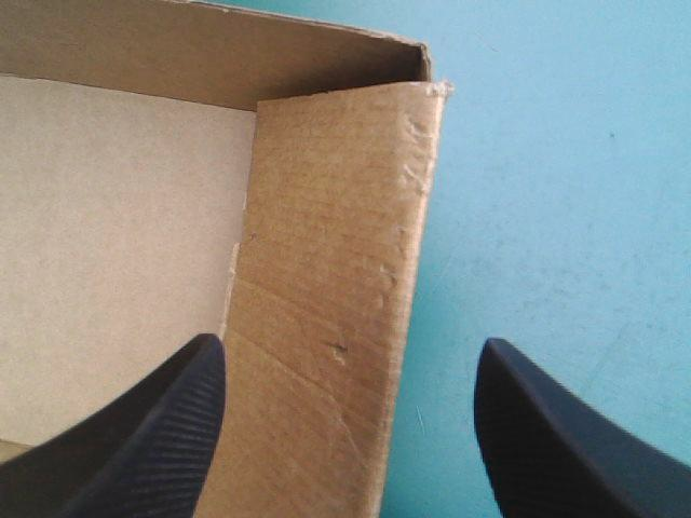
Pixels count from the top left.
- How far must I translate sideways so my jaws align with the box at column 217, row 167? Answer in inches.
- Left by 2.4 inches.
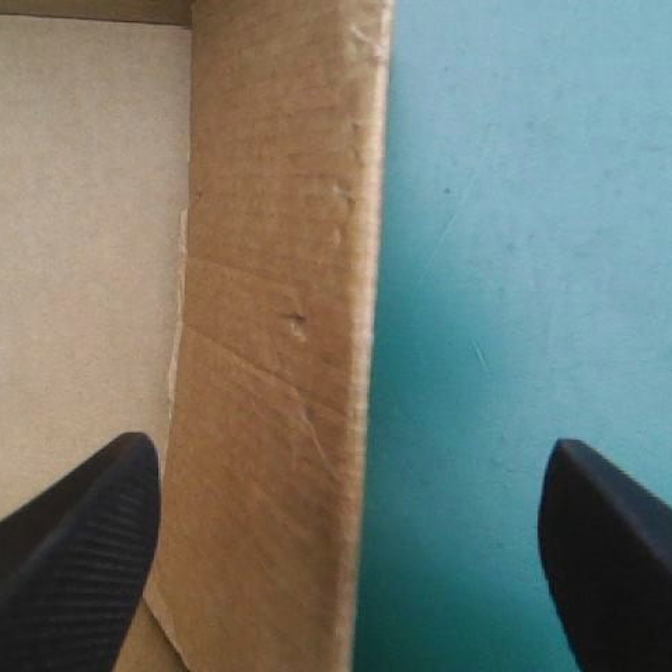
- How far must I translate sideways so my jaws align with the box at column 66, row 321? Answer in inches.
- Left by 3.8 inches.
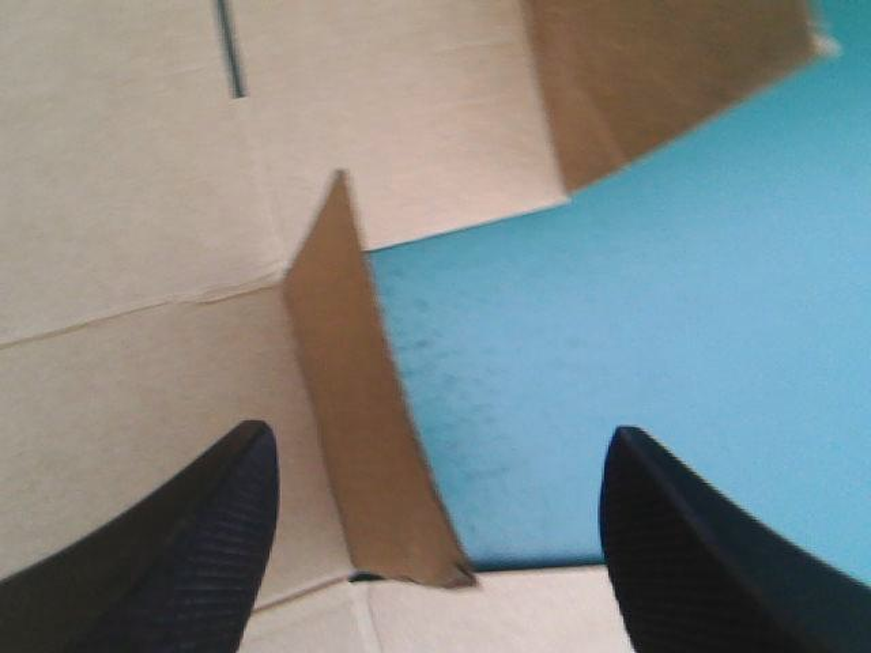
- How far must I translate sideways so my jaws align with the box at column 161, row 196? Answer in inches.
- Left by 3.6 inches.
